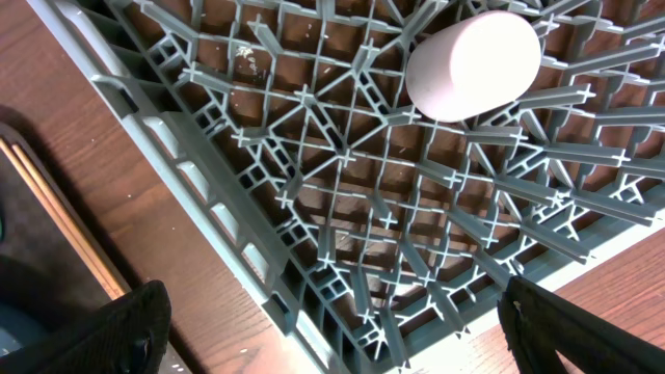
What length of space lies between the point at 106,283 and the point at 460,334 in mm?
347

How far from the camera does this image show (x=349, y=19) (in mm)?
284

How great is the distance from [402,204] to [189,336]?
10.37 inches

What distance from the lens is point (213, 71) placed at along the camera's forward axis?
292mm

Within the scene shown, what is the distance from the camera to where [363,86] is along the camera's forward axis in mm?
295

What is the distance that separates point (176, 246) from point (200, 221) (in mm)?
131

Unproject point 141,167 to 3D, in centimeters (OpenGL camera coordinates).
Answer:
(-18.3, 1.7, -32.7)

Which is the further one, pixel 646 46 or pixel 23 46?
pixel 23 46

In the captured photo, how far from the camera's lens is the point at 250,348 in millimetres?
360

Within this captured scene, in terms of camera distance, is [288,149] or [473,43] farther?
[288,149]

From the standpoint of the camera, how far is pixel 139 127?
22.5 centimetres

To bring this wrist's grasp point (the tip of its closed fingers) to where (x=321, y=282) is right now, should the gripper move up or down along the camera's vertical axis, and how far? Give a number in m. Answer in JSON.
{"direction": "down", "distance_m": 0.062}

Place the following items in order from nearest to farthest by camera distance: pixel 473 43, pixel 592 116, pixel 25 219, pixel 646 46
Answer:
pixel 473 43
pixel 646 46
pixel 592 116
pixel 25 219

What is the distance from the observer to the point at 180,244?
1.116 feet

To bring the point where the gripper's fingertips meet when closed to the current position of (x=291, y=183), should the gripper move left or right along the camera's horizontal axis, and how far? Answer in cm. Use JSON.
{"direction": "left", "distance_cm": 3.4}

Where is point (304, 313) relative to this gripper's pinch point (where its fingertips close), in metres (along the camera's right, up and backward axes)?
(-0.020, -0.070, -0.180)

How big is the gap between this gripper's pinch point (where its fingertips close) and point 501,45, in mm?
193

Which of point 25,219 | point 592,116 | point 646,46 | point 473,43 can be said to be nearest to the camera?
point 473,43

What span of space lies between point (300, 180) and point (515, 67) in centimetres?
18.5

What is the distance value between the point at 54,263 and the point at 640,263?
597mm

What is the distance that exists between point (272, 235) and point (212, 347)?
0.15 meters

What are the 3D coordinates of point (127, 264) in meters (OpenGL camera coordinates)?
(-0.207, -0.081, -0.344)

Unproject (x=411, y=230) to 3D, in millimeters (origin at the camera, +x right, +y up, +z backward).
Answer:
(82, -44, -334)

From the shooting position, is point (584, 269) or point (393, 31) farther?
point (584, 269)

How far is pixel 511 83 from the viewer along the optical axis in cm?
21.0

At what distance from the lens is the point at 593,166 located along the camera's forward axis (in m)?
0.31

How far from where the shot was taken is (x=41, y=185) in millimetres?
322
